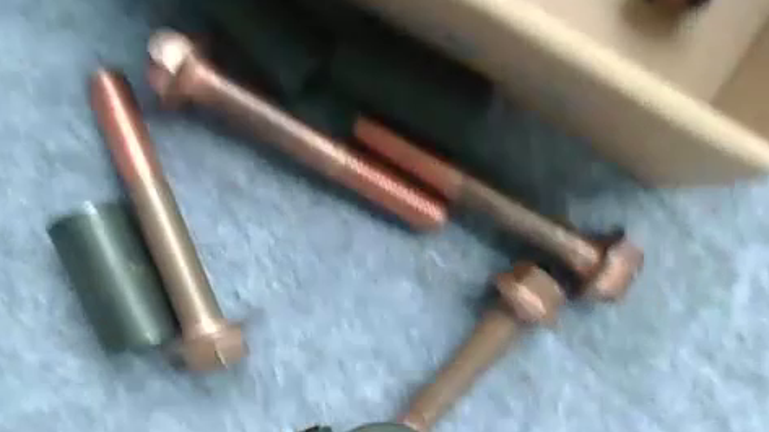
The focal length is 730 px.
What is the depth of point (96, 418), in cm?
17.8
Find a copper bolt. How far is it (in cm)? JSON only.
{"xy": [212, 341], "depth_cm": 16.2}
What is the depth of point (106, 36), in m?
0.17
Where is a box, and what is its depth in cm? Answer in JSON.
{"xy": [519, 18], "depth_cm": 12.2}
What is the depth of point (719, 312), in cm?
18.0
